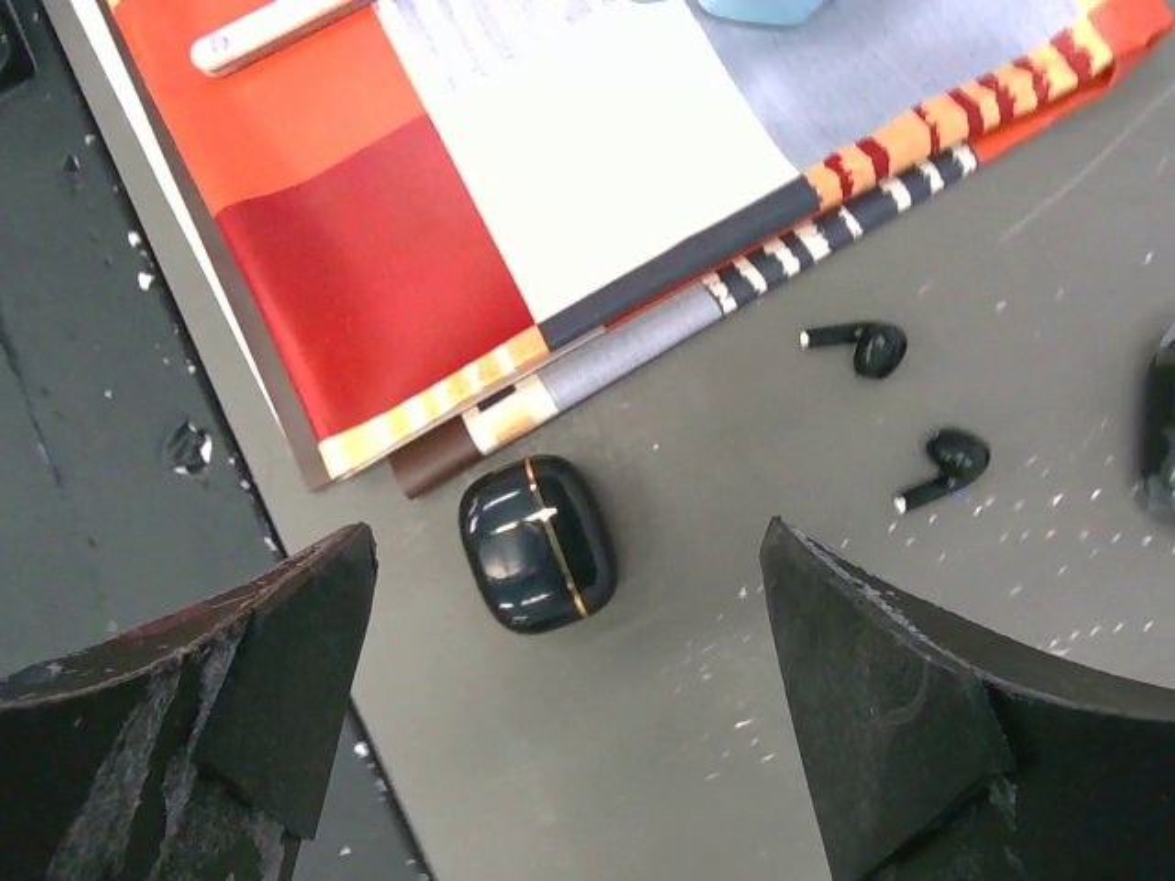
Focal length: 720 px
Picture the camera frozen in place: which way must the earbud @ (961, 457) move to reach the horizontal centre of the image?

left

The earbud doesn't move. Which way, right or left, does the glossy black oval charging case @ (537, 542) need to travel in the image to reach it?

right

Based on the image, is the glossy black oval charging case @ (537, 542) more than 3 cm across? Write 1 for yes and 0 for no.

1

